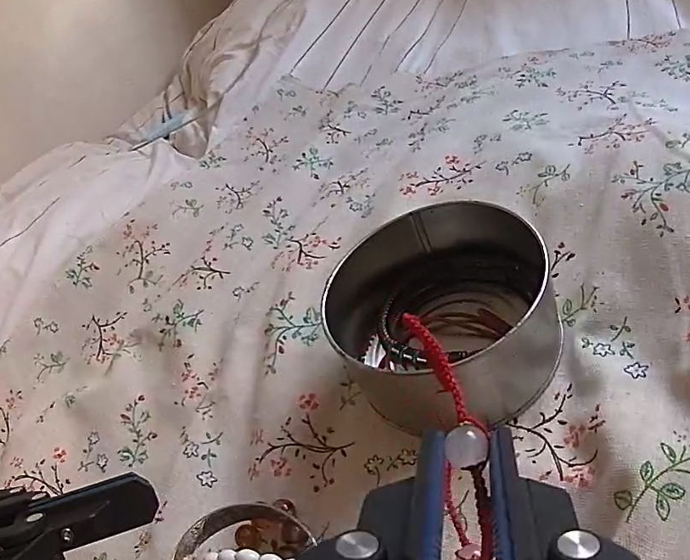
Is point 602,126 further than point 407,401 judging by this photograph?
Yes

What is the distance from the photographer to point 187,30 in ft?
2.976

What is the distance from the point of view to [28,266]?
442 mm

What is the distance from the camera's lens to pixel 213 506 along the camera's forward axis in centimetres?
23.1

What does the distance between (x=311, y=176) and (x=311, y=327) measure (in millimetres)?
211

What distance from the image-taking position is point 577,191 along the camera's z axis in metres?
0.257

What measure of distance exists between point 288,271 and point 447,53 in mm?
400

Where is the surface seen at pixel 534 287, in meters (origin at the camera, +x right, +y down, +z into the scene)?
(0.085, 0.003, 0.226)

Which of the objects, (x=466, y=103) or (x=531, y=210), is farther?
(x=466, y=103)

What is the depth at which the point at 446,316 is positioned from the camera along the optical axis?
0.251m

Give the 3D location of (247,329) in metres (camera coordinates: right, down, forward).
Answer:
(-0.060, 0.029, 0.312)

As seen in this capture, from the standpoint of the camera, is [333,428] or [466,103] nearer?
[333,428]

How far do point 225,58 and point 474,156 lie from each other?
0.528 metres

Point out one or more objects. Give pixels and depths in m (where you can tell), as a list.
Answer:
- red string bracelet [436,357]
- round metal tin [455,313]: 0.249 m

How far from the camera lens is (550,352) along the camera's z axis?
0.654 ft

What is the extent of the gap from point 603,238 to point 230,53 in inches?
26.29

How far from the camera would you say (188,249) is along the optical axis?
0.473 metres

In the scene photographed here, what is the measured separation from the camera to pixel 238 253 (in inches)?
15.96
